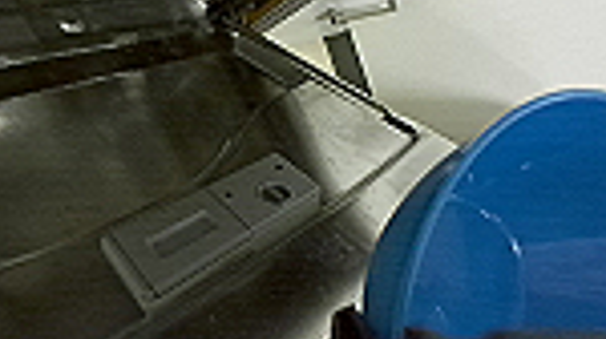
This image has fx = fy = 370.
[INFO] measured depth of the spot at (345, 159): 44.4 centimetres
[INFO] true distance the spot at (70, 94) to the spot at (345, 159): 38.2 centimetres
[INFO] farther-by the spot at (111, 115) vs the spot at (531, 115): 33.9 centimetres
